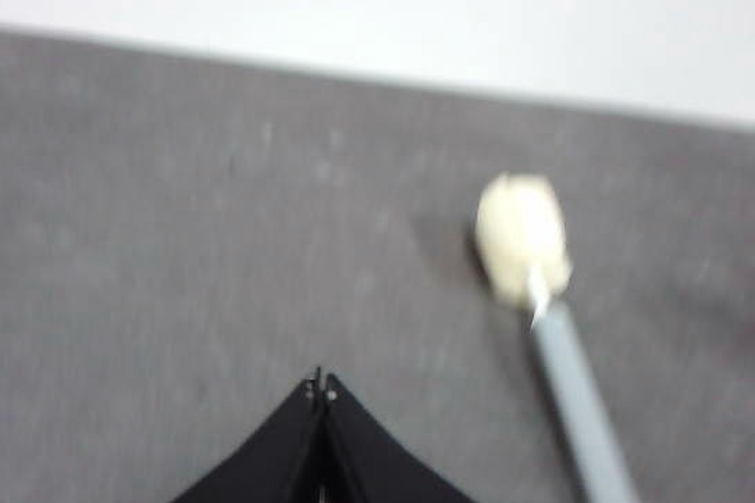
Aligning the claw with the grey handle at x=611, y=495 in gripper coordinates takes 12.3 centimetres to the right and 11.6 centimetres down.
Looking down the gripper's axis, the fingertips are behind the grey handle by 11.6 centimetres.
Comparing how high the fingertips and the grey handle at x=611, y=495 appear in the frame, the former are higher.
